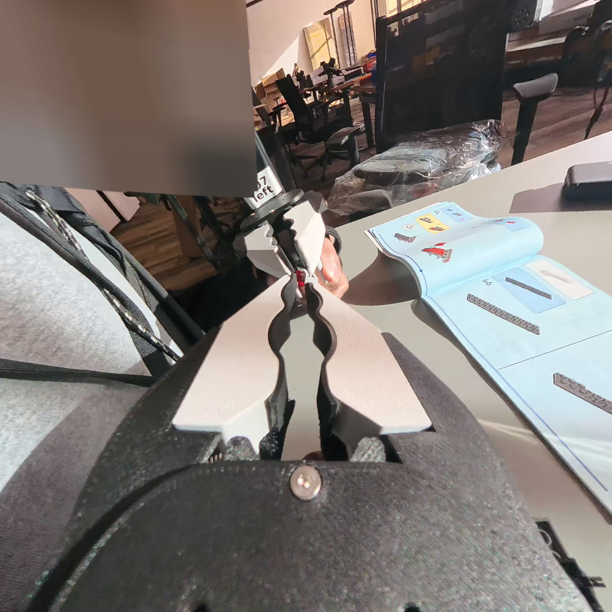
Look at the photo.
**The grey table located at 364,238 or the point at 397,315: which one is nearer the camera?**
The point at 397,315.

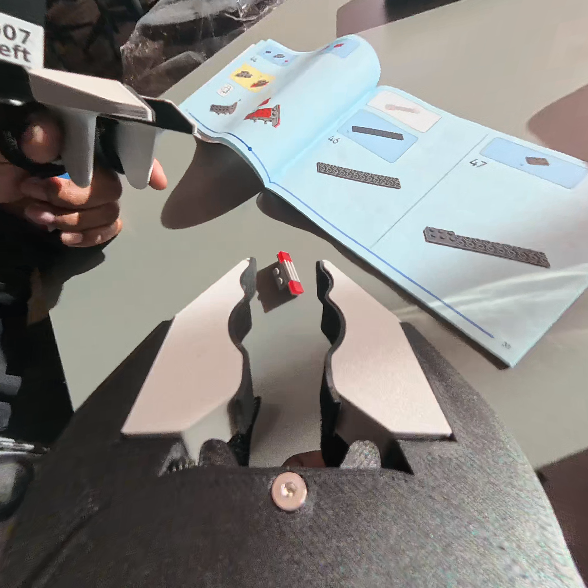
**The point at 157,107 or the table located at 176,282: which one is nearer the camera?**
The point at 157,107.

